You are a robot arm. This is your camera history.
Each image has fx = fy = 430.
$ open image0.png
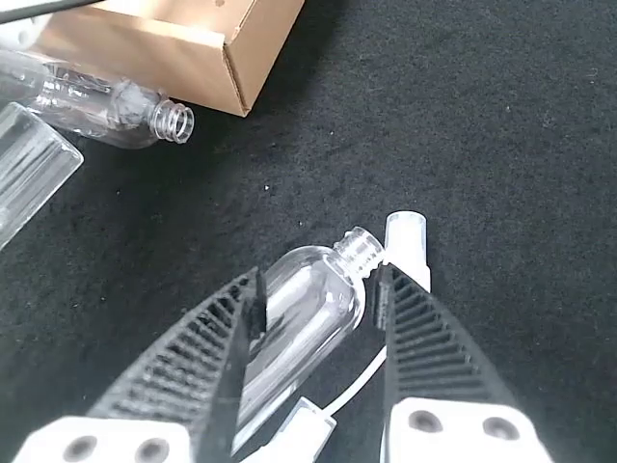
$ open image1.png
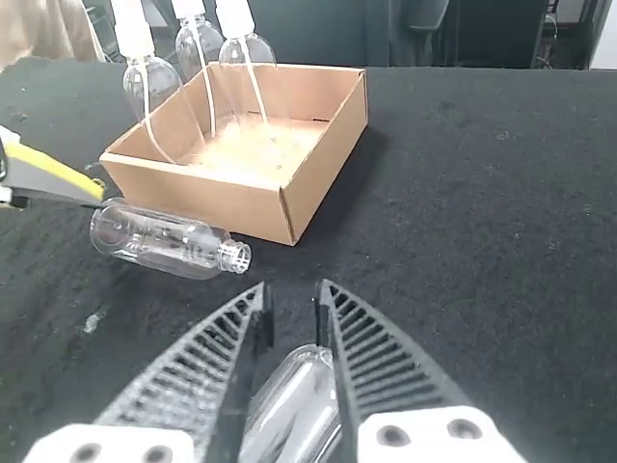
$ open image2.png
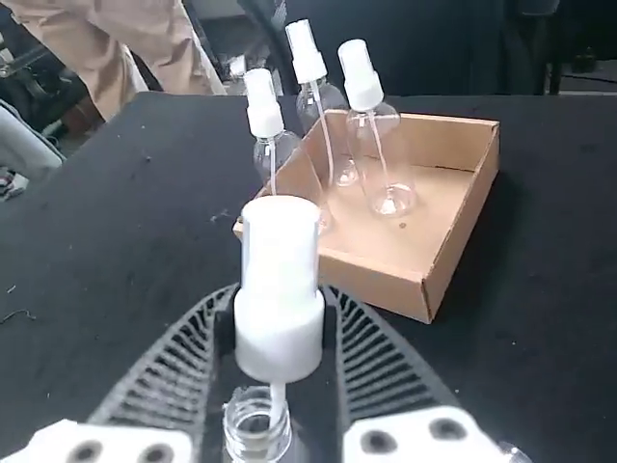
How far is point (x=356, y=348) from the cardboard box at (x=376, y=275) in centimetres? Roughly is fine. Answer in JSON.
{"result_cm": 16}
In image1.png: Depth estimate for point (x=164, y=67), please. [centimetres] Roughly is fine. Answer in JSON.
{"result_cm": 31}
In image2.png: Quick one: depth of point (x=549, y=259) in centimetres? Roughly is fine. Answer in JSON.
{"result_cm": 28}
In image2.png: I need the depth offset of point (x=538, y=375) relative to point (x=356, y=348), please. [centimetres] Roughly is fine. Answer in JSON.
{"result_cm": 14}
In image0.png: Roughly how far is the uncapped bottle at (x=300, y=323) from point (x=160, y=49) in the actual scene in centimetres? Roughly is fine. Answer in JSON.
{"result_cm": 14}
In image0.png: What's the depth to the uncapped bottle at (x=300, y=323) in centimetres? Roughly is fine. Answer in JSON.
{"result_cm": 16}
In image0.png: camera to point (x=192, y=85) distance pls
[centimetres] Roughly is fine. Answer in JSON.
{"result_cm": 21}
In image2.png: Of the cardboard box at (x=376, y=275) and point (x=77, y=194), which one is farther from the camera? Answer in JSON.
{"result": "point (x=77, y=194)"}
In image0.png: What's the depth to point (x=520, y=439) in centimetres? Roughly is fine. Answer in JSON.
{"result_cm": 8}
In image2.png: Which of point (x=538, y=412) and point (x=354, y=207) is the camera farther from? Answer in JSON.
{"result": "point (x=354, y=207)"}
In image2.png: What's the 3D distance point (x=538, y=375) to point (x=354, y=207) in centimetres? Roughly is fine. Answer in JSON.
{"result_cm": 18}
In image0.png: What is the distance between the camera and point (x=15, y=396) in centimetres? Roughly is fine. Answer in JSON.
{"result_cm": 18}
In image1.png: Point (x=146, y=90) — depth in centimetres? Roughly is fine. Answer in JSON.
{"result_cm": 30}
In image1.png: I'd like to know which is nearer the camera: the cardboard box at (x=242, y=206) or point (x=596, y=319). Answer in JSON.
{"result": "point (x=596, y=319)"}
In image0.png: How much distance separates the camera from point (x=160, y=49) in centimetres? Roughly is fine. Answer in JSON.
{"result_cm": 19}
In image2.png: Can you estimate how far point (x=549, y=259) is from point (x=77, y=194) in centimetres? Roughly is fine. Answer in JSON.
{"result_cm": 49}
